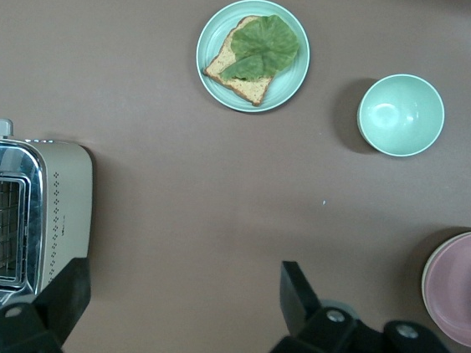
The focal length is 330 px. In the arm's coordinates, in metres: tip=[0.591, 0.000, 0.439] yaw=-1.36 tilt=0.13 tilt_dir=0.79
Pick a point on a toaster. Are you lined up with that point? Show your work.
Toaster: pixel (34, 181)
Where the gripper would land: (217, 193)
Gap right in the image: about -0.247 m
Gap up in the image: about 0.034 m
Image right, in the arm's axes = (cos(yaw), sin(yaw)) = (cos(-1.36), sin(-1.36)) = (0.209, -0.978)
Image up, in the arm's axes = (-sin(yaw), cos(yaw)) = (0.978, 0.209)
Move = gap right * image right + gap up * image up = -0.247 * (0.209, -0.978) + 0.034 * (0.978, 0.209) = (-0.018, 0.249) m
Target = tip + move = (0.591, 0.000) + (-0.018, 0.249) = (0.573, 0.249) m
Distance to move = sqrt((-0.018)^2 + 0.249^2) = 0.250 m
Lined up (within 0.02 m)? 0.250 >= 0.02, so no
